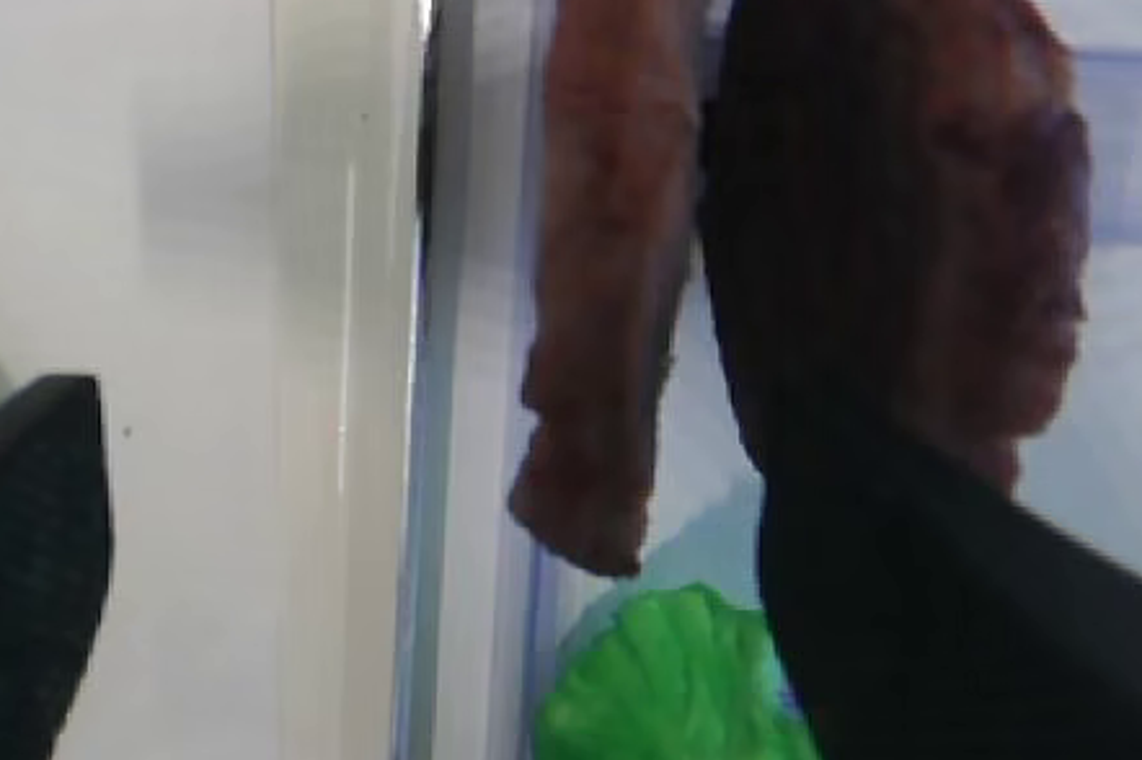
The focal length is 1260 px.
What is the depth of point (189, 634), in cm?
23.4
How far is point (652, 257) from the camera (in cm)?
12.6
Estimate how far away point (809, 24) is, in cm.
16.1
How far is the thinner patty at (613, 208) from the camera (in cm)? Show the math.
Physical size ≈ 1.5 cm
Opposite edges: (541, 202), (690, 215)
Size in pixels = √((690 − 541)² + (215 − 202)²) = 150 px
Distance from the camera = focal length × physical size / size in pixels = 1260 × 1.5 / 150 = 12.6 cm
